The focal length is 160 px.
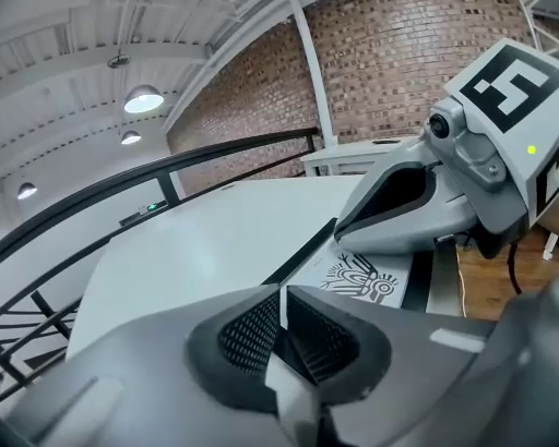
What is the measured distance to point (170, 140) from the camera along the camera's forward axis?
4.453 meters

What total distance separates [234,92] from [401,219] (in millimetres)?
2965

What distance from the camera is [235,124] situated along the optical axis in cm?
239.9

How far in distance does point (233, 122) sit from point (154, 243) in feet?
9.056

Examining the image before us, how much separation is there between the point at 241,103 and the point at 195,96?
1589mm

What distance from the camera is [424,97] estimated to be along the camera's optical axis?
33.86 inches

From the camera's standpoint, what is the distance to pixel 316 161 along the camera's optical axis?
97.6 cm

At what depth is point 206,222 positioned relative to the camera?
35.1 centimetres

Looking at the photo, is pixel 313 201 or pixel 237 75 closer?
pixel 313 201

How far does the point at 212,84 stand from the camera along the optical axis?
2254 millimetres

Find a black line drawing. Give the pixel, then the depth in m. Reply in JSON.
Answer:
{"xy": [364, 282], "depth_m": 0.117}

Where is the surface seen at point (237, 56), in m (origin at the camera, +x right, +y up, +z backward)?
(-0.668, 2.481, -1.695)

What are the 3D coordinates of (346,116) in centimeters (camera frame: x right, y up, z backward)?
(68.7, 109.0, -138.9)

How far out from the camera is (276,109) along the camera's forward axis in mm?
1836

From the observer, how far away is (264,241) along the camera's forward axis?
22.2 cm

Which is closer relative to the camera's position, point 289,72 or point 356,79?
point 356,79

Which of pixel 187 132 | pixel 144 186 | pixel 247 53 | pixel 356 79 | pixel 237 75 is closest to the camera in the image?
pixel 356 79

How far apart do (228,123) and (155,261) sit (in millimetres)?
2940
